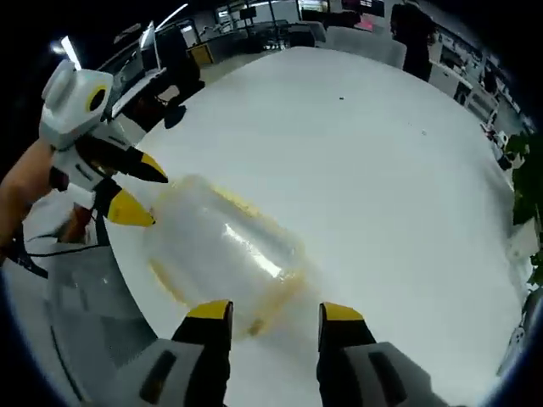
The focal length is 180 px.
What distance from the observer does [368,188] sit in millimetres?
227

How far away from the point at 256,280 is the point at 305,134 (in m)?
0.250

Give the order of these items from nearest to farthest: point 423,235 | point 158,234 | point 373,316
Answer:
point 373,316 → point 423,235 → point 158,234

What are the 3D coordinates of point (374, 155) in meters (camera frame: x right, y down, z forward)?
(0.169, -0.098, 0.249)

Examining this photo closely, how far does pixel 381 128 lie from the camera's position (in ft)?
0.897

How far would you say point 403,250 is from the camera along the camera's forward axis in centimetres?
18.2

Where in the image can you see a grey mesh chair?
(86, 340)

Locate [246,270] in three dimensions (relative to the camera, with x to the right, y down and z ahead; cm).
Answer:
(-3.1, 6.9, 21.1)

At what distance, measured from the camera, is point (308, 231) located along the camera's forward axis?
21.8 cm

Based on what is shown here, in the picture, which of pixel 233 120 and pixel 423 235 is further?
pixel 233 120

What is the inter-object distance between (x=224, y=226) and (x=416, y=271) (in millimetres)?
268

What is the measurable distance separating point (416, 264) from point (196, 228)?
31.3 centimetres

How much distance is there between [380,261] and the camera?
0.603 feet

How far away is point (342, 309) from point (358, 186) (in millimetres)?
190

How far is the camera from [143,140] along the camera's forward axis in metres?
0.425

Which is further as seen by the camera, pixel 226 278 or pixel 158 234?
pixel 158 234

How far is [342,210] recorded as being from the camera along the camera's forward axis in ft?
0.726

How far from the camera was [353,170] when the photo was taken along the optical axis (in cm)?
24.3
